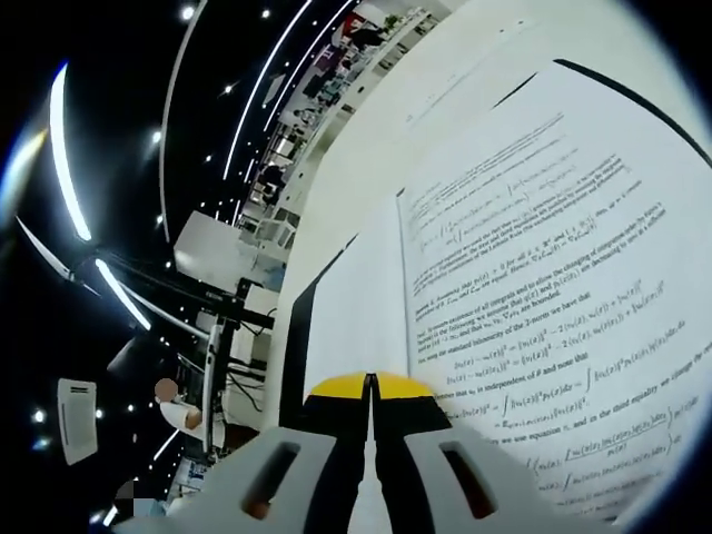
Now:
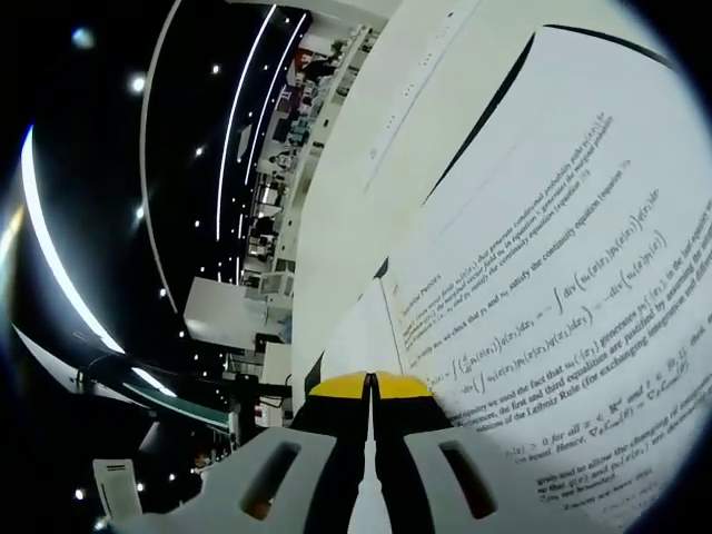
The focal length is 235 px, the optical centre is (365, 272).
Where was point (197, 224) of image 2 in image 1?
[208, 159]
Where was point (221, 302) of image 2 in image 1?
[214, 239]
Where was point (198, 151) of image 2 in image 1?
[227, 89]
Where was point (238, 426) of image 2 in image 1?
[218, 340]
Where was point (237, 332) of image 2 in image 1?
[222, 272]
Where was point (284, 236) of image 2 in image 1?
[291, 187]
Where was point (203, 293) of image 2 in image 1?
[197, 227]
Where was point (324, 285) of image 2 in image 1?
[336, 217]
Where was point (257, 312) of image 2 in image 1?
[247, 256]
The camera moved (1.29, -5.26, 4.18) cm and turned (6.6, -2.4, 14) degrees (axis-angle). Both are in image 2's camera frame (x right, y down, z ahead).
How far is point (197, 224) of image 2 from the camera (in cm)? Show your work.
Match in image 1: (208, 159)
Lens distortion: too large to triangulate
Estimated depth ≈ 380.2 cm
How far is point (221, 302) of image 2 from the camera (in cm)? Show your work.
Match in image 1: (214, 239)
Lens distortion: too large to triangulate
Estimated depth ≈ 383.4 cm
